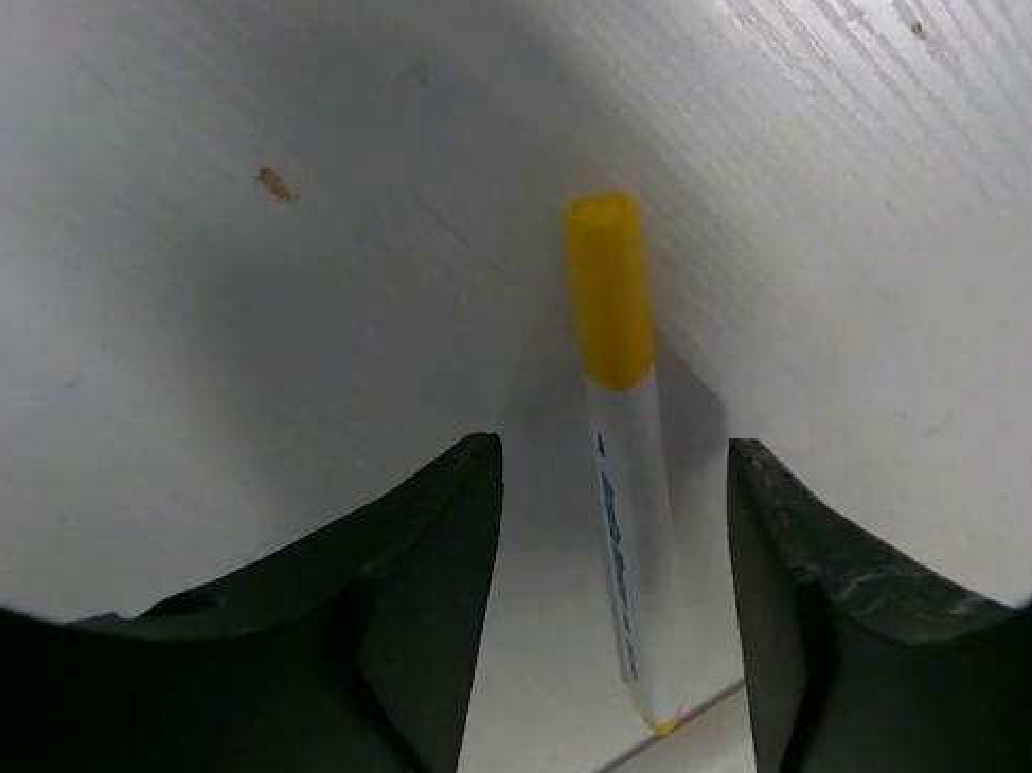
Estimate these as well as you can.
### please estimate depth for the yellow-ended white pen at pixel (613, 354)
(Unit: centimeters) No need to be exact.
That's 14 cm.

